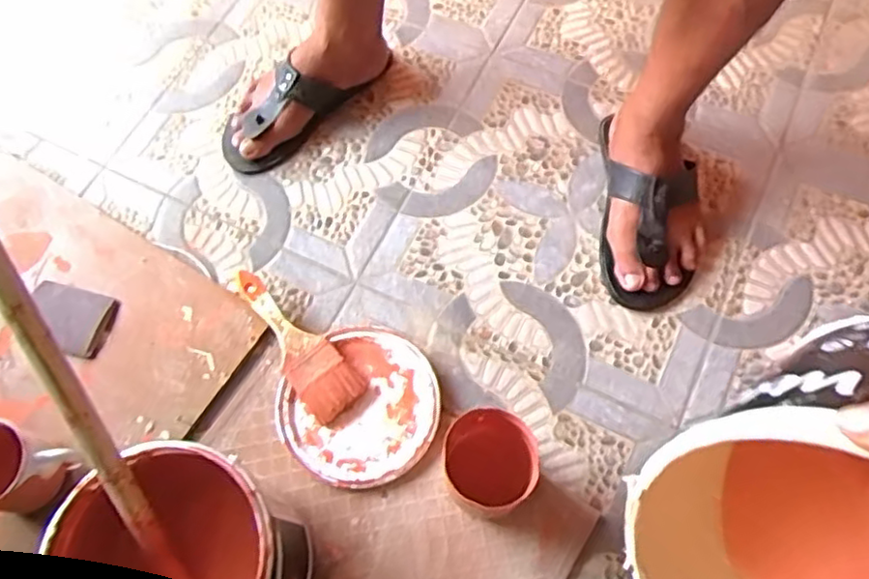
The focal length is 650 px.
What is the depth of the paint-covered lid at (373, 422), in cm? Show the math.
Edge pixels: (274, 406), (441, 405)
Real size ≈ 18.6 cm
Size in the image = sqrt((441 - 274)^2 + (406 - 405)^2) = 167 px
Depth = focal length * real size / size in the image = 650 * 18.6 / 167 = 72.4 cm
